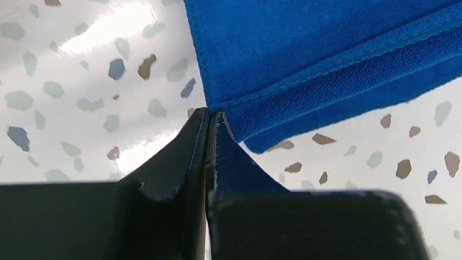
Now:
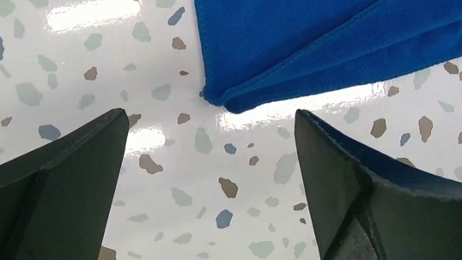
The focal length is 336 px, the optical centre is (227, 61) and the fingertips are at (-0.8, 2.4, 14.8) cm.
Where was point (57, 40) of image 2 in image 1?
[78, 126]
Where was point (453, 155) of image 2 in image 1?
out of view
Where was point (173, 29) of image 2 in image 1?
[187, 101]
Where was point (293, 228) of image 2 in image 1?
out of view
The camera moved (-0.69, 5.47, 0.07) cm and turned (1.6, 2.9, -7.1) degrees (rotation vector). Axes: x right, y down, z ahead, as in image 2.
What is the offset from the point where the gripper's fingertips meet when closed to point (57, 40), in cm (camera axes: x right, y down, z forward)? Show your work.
Same point in image 1: (78, 126)
Lens distortion: small
Without the rotation = (78, 126) rotated by (-1.6, -2.9, 7.1) degrees = (49, 117)
Shift in y = 117 − 40 = 77 px
Pixels from centre = 117 − 61 = 56 px
Depth = (focal length × move down − pixels from centre × move ahead) ÷ shift = (336 × 5.47 − 56 × 0.07) ÷ 77 = (1837.92 − 3.92) ÷ 77 = 1834 ÷ 77 = 23.8 cm
Right of the camera = (x − centre x) × depth ÷ focal length = (57 − 227) × 23.8 ÷ 336 = -12.0 cm
Down from the camera = (y − centre y) × depth ÷ focal length = (40 − 61) × 23.8 ÷ 336 = -1.5 cm
From the fingertips = (right, down, depth) − fingertips = (-12.0, -1.5, 23.8) − (-0.8, 2.4, 14.8) = (-11.2, -3.9, 9.0) cm
Between the fingers? no
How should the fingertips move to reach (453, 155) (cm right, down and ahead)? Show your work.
Same point in image 1: out of view, so can't triangulate
Depth by eye ≈ 27.1 cm
Right of the camera ≈ 18.5 cm
Down from the camera ≈ 7.8 cm
From the fingertips = (right, down, depth) − fingertips = (18.5, 7.8, 27.1) − (-0.8, 2.4, 14.8) = (19.3, 5.4, 12.3) cm
Between the fingers? no
